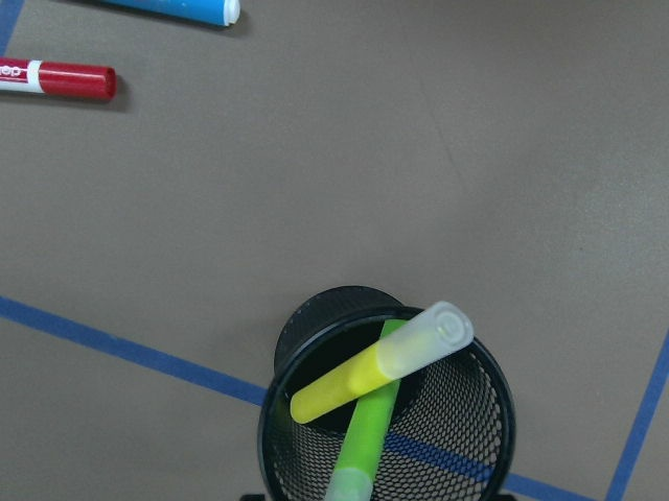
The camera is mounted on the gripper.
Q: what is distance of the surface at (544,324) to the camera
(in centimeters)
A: The distance between the lens and the surface at (544,324) is 27.1 cm.
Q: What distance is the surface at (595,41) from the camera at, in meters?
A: From where the picture was taken, the surface at (595,41) is about 0.269 m away.
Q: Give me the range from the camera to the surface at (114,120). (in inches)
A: The camera is separated from the surface at (114,120) by 9.6 in.
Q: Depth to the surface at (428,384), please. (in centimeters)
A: The distance from the camera to the surface at (428,384) is 24.6 cm.
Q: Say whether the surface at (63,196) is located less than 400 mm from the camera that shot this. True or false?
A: True
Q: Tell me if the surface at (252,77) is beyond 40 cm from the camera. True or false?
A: False
